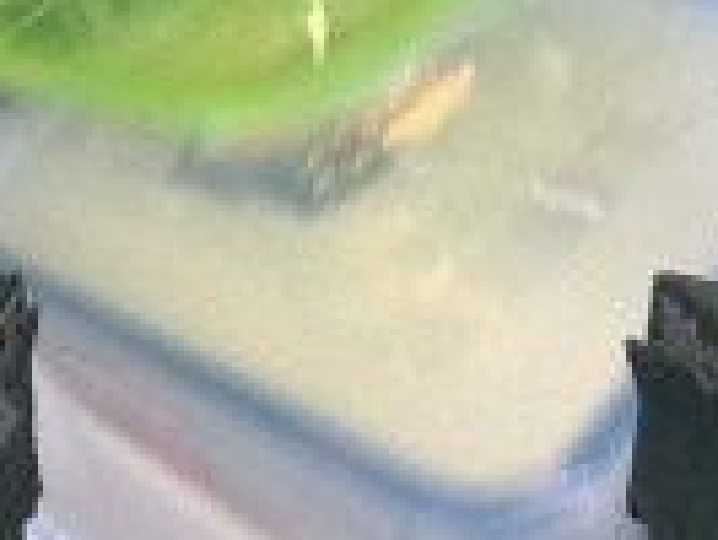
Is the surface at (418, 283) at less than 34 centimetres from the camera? yes
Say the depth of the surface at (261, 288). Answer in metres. 0.198 metres
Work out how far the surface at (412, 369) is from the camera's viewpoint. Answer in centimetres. 17.2 centimetres
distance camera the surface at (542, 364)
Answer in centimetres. 16.6 centimetres
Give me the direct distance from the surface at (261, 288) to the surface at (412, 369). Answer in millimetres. 37 millimetres
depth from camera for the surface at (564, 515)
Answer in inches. 6.0 inches
